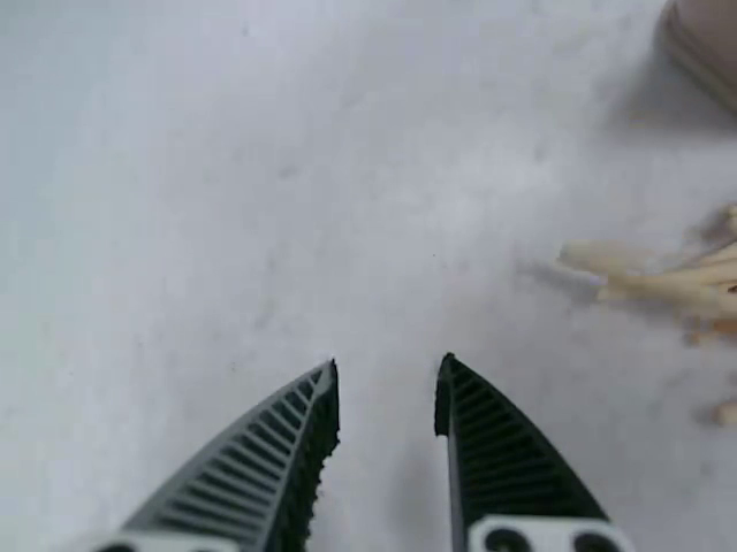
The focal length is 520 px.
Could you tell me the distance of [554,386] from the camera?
142 mm

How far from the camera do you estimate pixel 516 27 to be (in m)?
0.185

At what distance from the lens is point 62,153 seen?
0.261 meters

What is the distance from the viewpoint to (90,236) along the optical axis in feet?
0.764

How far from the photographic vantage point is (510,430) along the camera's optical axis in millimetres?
99

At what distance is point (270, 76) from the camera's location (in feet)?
0.735

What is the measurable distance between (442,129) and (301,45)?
0.083 metres

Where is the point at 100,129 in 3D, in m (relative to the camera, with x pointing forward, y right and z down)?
(0.256, -0.131, -0.072)

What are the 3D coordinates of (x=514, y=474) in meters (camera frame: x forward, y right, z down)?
(0.089, 0.025, 0.034)

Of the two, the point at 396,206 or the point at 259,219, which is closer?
the point at 396,206

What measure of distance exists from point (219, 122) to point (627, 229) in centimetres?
16.7

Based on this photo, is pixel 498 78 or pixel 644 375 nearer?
pixel 644 375

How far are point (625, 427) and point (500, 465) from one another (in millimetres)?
60

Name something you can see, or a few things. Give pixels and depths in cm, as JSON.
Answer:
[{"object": "basket", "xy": [705, 47], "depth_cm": 15.7}]

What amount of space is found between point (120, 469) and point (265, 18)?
0.197 metres

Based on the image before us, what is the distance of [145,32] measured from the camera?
0.269m

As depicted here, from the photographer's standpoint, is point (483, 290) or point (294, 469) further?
point (483, 290)

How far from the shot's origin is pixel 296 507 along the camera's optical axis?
0.091 meters
